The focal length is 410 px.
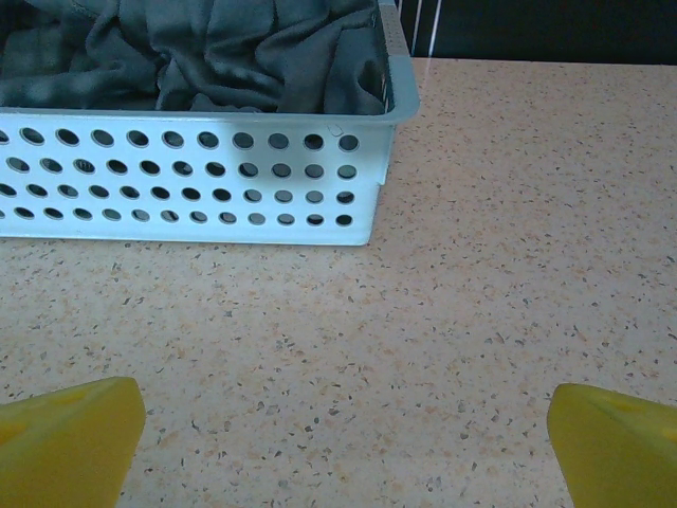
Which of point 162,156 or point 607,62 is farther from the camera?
point 607,62

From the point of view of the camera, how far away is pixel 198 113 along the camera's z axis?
16.2 cm

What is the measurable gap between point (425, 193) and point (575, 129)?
0.519 feet

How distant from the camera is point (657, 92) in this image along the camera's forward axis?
0.375 metres

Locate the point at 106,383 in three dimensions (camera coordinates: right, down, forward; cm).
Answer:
(-4.9, 2.7, 8.5)

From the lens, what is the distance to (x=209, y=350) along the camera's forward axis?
0.612 feet

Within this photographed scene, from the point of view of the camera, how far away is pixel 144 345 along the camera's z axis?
187 mm

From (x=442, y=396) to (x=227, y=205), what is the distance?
13.2 cm

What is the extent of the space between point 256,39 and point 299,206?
0.414ft

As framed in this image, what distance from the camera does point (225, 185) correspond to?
0.190 m

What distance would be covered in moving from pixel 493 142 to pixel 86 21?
0.976ft

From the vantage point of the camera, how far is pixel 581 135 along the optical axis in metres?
0.320

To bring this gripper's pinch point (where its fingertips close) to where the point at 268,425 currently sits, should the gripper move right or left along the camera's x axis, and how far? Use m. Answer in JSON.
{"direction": "left", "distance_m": 0.030}

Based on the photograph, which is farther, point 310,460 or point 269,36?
point 269,36

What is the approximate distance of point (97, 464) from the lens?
0.261 ft

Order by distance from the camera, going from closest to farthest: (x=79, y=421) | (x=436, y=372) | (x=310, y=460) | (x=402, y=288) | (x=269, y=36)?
(x=79, y=421) → (x=310, y=460) → (x=436, y=372) → (x=402, y=288) → (x=269, y=36)

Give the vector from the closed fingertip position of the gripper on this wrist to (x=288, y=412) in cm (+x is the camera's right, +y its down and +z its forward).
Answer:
(-2.2, 3.1, 7.6)

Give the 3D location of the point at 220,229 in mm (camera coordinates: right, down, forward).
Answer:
(-62, -13, 216)

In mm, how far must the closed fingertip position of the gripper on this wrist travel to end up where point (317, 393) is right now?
86

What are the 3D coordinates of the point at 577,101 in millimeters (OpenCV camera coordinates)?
(210, -134, 359)

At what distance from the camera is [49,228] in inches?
8.49

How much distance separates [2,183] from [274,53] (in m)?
0.157

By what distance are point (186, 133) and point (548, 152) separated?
0.842 feet

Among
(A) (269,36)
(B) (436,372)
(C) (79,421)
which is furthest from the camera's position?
(A) (269,36)

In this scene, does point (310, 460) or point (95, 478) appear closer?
point (95, 478)

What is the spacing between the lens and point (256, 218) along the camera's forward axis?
211 mm

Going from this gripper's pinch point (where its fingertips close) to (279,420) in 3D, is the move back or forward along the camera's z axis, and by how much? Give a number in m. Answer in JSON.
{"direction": "forward", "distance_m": 0.073}
